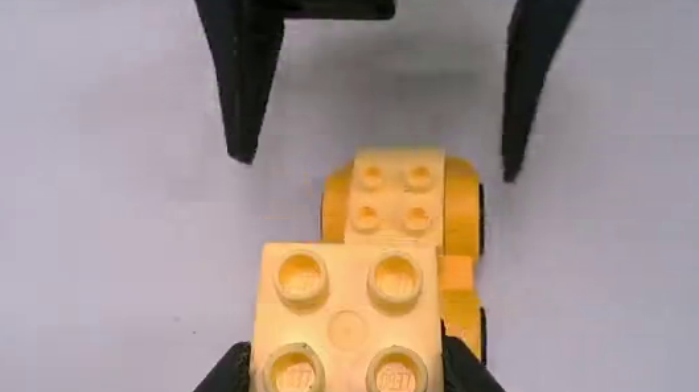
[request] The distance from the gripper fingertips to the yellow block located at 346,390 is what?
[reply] approx. 1.3cm
